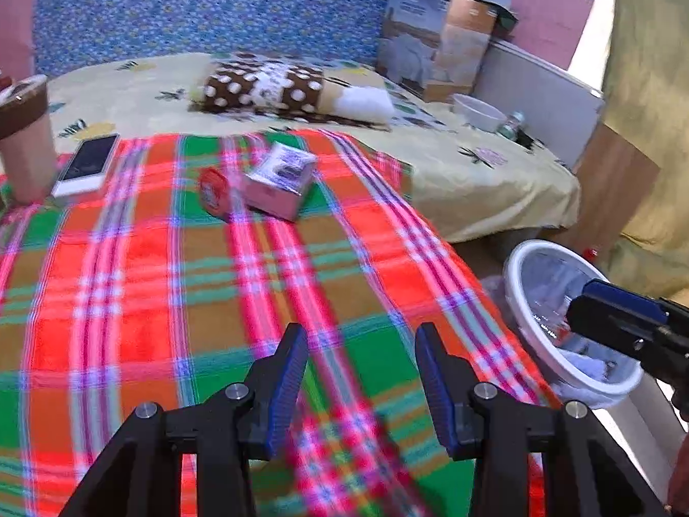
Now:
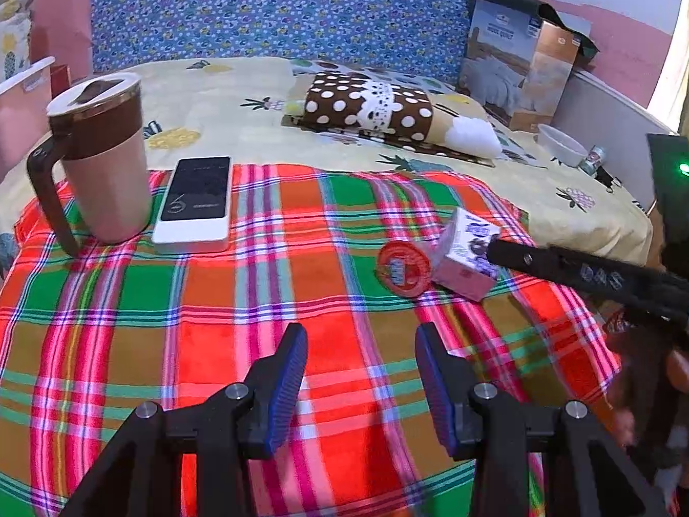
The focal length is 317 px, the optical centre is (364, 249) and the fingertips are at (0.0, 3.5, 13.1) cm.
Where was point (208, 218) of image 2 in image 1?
[91, 174]
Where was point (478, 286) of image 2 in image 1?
[286, 204]
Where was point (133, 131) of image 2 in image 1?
[41, 116]
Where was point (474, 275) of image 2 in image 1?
[277, 193]
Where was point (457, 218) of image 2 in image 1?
[275, 150]
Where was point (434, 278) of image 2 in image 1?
[247, 200]
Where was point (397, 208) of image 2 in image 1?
[235, 153]
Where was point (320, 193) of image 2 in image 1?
[176, 150]
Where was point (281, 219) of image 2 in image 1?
[142, 171]
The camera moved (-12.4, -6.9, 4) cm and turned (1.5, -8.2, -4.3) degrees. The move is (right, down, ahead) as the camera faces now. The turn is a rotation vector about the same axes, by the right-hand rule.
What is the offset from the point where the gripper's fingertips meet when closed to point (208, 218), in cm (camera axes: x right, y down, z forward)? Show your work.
In image 1: (91, 174)
Lens distortion: too large to triangulate
Estimated depth ≈ 25.0 cm
Right of the camera ≈ -13.5 cm
Down from the camera ≈ -2.7 cm
Offset = (right, down, depth) - fingertips = (-13.5, -2.7, 25.0) - (0.0, 3.5, 13.1) = (-13.5, -6.2, 11.9) cm
Between the fingers? no
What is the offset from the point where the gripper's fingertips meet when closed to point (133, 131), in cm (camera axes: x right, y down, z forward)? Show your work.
In image 1: (41, 116)
Lens distortion: too large to triangulate
Estimated depth ≈ 18.4 cm
Right of the camera ≈ -17.8 cm
Down from the camera ≈ -9.2 cm
Offset = (right, down, depth) - fingertips = (-17.8, -9.2, 18.4) - (0.0, 3.5, 13.1) = (-17.8, -12.7, 5.3) cm
Between the fingers? no
